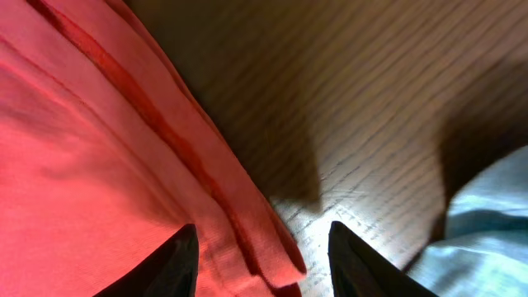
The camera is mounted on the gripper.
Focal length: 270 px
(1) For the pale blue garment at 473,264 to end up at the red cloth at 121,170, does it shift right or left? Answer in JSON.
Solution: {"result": "left"}
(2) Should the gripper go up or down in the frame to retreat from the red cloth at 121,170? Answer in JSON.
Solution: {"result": "down"}
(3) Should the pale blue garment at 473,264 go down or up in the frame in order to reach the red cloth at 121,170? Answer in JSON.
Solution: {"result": "up"}
